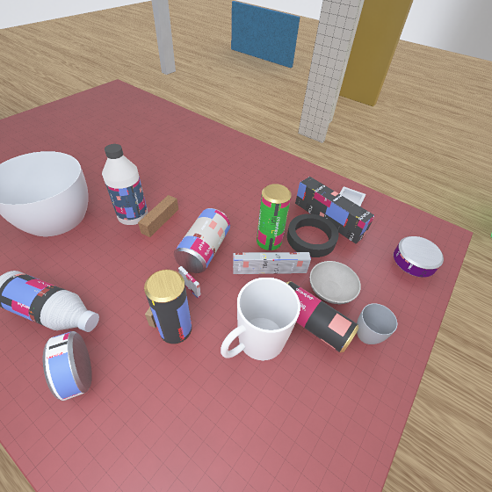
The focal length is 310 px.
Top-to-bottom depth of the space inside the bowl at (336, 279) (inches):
1.0 inches
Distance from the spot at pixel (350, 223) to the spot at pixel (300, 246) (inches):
4.7 inches
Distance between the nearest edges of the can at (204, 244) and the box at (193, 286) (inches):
0.6 inches
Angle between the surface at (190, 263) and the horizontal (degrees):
90°
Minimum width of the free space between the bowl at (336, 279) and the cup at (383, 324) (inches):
1.1 inches
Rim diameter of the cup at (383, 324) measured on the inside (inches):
2.0 inches
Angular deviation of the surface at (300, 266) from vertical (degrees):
0°
